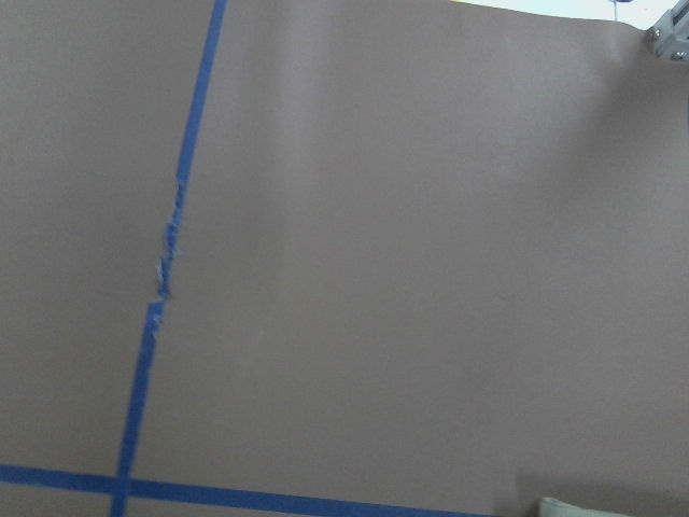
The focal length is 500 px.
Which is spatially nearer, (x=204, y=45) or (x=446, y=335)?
(x=446, y=335)

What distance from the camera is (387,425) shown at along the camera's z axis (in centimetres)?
32.3

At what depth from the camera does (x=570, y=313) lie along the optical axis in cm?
35.4

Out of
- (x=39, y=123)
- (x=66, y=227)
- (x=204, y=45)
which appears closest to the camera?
(x=66, y=227)

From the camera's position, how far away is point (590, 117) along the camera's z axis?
0.405 meters

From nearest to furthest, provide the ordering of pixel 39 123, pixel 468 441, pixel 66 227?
1. pixel 468 441
2. pixel 66 227
3. pixel 39 123

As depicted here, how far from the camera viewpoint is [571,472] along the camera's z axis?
321 mm

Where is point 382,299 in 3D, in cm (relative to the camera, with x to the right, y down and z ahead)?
(2.6, 2.7, 34.8)

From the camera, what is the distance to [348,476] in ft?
1.027

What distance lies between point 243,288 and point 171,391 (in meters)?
0.081

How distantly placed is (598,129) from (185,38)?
1.113 feet

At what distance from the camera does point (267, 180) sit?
37.0 cm

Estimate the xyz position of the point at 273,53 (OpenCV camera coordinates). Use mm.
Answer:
(-57, -168, 403)

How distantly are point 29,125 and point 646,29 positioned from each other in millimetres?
511

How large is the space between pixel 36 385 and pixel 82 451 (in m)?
0.053

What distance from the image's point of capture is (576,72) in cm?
41.7

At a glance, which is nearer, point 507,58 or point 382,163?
point 382,163

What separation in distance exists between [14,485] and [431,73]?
409 millimetres

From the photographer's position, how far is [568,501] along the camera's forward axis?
12.40 inches

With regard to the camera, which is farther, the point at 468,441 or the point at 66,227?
the point at 66,227

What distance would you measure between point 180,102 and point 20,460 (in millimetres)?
266

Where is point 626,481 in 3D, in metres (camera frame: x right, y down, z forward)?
(0.181, 0.142, 0.321)

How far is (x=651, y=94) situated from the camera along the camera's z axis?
416mm
